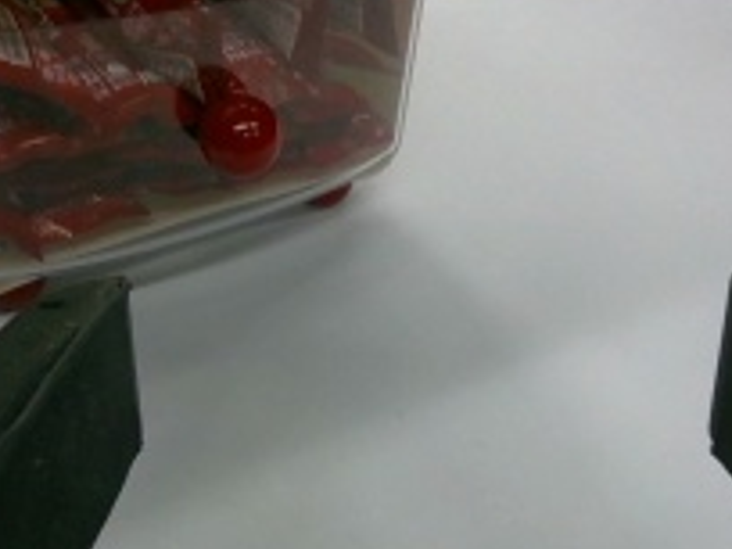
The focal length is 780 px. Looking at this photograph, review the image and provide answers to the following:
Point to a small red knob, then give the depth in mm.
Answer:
(242, 127), 161 mm

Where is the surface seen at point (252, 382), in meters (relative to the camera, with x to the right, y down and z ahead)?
(-0.027, 0.026, 0.187)

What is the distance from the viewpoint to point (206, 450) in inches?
6.77

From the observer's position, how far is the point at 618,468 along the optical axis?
0.180m

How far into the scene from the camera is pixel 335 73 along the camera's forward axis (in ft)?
0.630

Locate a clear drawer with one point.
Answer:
(148,66)

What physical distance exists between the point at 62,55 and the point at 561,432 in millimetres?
137

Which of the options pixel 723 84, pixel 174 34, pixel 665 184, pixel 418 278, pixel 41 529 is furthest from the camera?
pixel 723 84

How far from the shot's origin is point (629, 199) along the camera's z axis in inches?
10.22

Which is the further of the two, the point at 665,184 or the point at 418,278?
the point at 665,184

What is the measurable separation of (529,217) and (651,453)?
88mm

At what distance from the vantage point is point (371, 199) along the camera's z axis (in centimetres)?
24.5

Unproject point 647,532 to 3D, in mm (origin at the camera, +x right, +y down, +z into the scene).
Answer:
(61, 56, 168)

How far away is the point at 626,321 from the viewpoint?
0.216 meters

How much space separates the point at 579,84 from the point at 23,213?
228 millimetres

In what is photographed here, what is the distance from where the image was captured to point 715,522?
0.172 metres

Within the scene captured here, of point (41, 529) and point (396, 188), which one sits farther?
point (396, 188)

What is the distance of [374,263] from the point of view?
0.223m

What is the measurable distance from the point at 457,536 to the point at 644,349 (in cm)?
8.0
